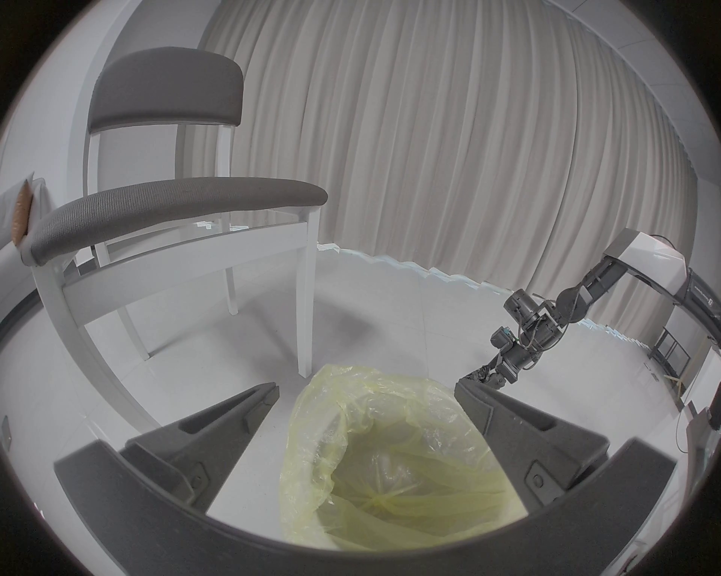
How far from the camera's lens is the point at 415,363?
585 millimetres

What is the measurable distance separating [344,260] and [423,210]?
24.20 inches

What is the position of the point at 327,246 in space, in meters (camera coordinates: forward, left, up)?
(1.421, 0.257, 0.315)

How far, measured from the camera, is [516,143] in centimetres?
84.2

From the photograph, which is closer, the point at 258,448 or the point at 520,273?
the point at 258,448

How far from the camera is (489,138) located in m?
0.870

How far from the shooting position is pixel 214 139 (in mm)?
1202

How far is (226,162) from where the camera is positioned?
403 millimetres

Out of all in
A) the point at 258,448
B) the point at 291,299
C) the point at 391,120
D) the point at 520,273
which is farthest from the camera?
the point at 520,273

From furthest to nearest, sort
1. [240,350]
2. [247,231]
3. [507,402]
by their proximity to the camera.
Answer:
[240,350]
[247,231]
[507,402]

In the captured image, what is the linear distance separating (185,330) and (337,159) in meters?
1.274

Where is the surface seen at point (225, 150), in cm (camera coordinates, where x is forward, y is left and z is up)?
(38.3, 36.5, 37.3)

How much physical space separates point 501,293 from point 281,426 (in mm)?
1541

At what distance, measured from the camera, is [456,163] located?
99.2cm

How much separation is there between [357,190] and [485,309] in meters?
1.098

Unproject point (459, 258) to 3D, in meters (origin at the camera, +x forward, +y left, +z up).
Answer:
(1.253, -0.676, 0.212)

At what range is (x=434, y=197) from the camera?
113.7 centimetres

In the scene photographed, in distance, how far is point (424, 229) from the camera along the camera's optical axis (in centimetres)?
123.3

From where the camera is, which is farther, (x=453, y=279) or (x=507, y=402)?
(x=453, y=279)

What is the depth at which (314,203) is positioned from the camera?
0.255 m

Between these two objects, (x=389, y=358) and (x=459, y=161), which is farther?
(x=459, y=161)

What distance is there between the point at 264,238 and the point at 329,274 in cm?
79.9

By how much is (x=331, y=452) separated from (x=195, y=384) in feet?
1.471
